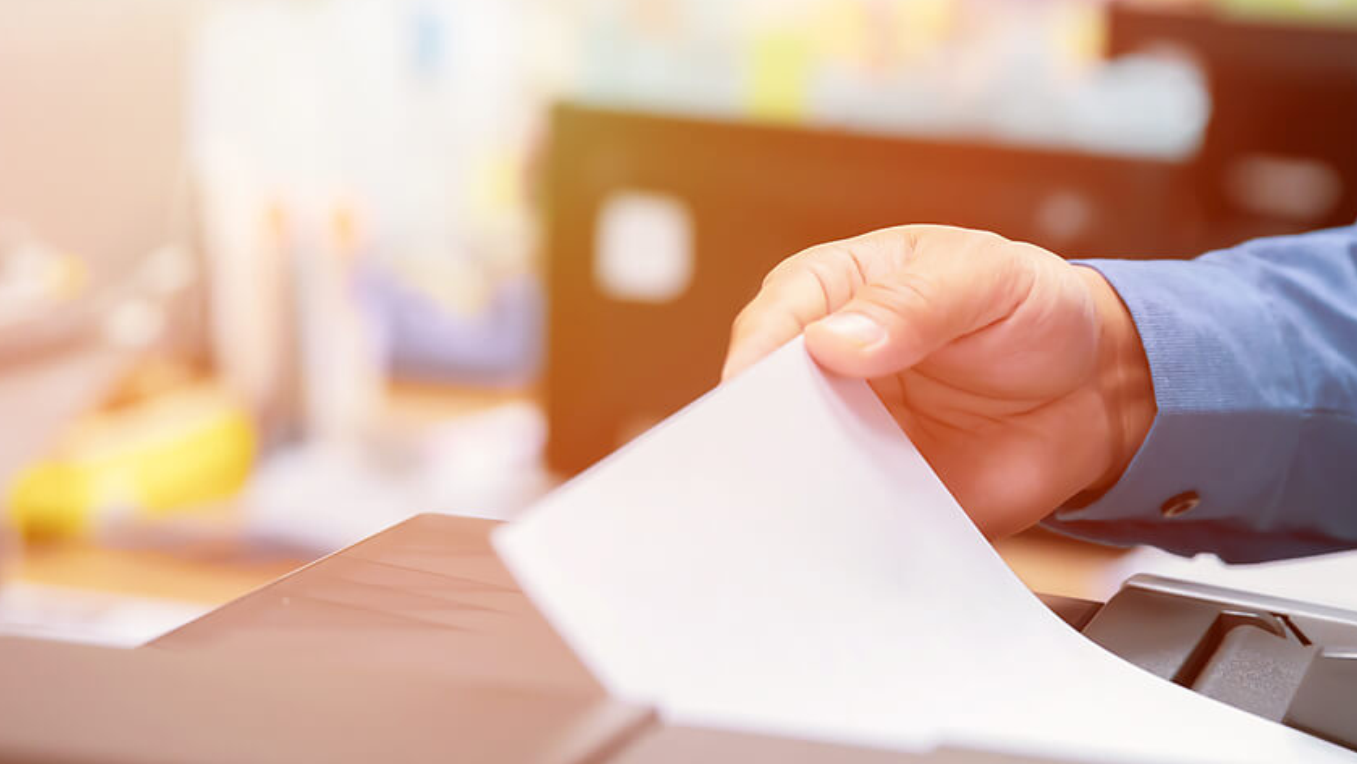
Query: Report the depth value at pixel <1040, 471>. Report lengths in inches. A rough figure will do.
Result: 38 in
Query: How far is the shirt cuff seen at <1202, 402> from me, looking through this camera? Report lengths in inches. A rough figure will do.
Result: 38 in
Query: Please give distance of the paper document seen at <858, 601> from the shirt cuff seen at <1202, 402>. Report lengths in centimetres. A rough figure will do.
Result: 24 cm
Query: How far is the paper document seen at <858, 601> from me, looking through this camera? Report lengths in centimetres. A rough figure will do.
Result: 78 cm
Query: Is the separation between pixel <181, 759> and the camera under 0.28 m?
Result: no
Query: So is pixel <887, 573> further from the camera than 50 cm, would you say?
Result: yes
